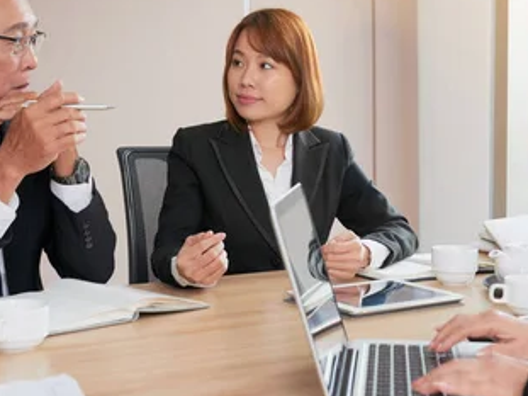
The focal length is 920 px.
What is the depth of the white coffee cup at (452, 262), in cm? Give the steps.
Opposite edges: (431, 263), (478, 263)
Physical span ≈ 10.0 cm
Apparent span = 478 − 431 = 47 px
Distance = focal length × physical span ÷ apparent span = 920 × 10.0 ÷ 47 = 195.7 cm
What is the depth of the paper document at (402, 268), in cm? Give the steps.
Opposite edges: (361, 273), (434, 273)
Physical span ≈ 16.0 cm
Apparent span = 434 − 361 = 73 px
Distance = focal length × physical span ÷ apparent span = 920 × 16.0 ÷ 73 = 201.6 cm
